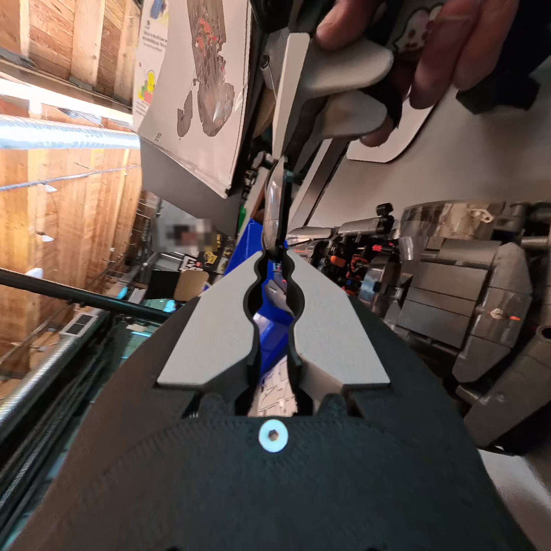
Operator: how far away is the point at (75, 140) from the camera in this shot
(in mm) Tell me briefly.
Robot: The camera sees the point at (75, 140) at a depth of 2682 mm.
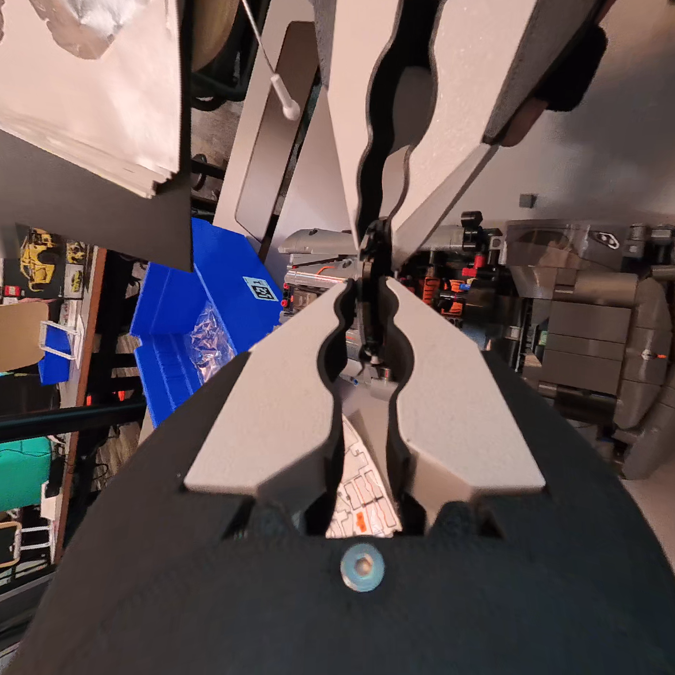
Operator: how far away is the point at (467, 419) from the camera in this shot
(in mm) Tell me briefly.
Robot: The camera sees the point at (467, 419) at a depth of 74 mm.
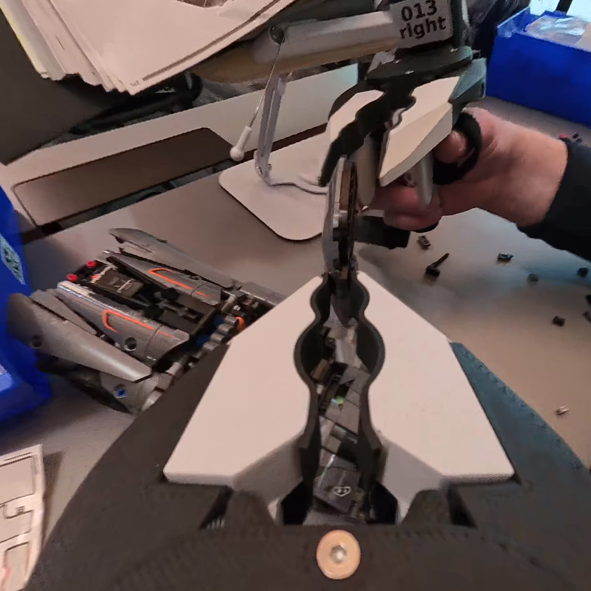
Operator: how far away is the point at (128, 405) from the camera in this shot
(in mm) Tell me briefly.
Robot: The camera sees the point at (128, 405) at a depth of 245 mm.
